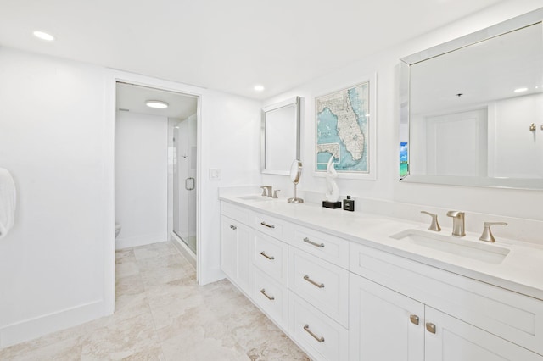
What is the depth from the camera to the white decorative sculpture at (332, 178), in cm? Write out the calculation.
Edge pixels: (332, 155), (332, 202)
Physical span across the line of sight ~ 39.0 cm
Apparent span = 202 - 155 = 47 px
Focal length ~ 240 px
Depth = focal length * physical span / apparent span = 240 * 39.0 / 47 = 199.1 cm
